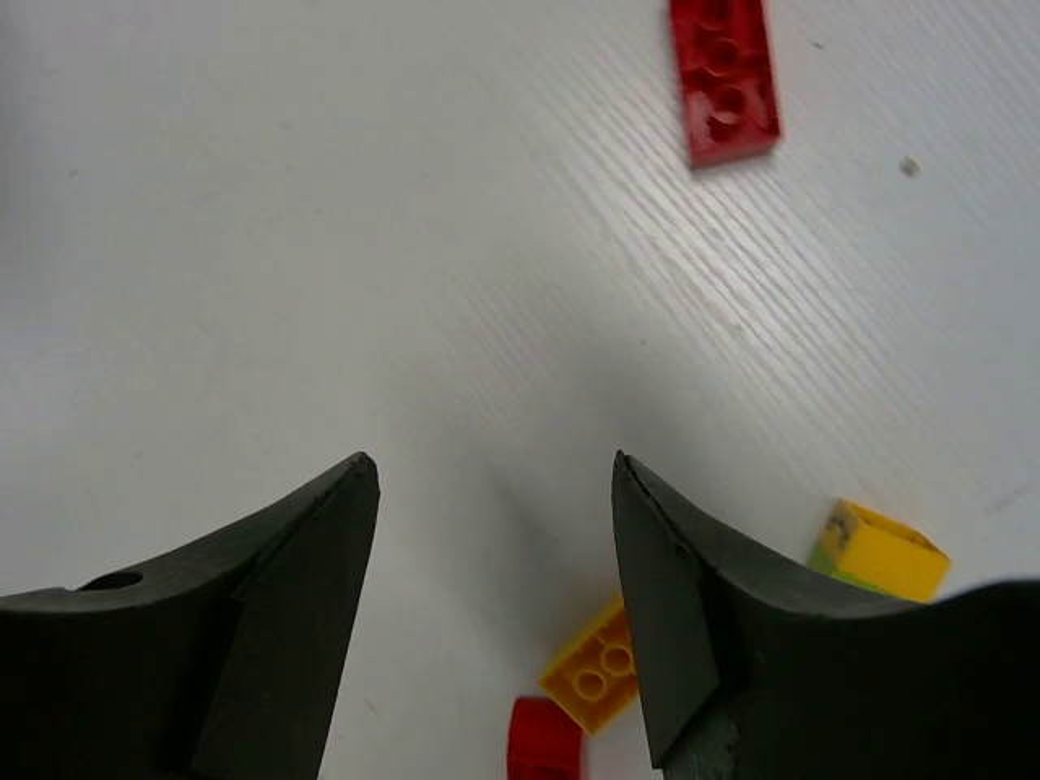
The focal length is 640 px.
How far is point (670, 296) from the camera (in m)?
0.25
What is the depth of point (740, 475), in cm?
25.4
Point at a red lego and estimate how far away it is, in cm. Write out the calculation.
Location: (732, 112)
Edges: (680, 84), (771, 73)
Size in pixels = √((771 - 680)² + (84 - 73)²) = 92 px
Real size ≈ 3.0 cm
Depth = focal length × real size / size in pixels = 640 × 3.0 / 92 = 20.9 cm
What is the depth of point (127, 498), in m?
0.33
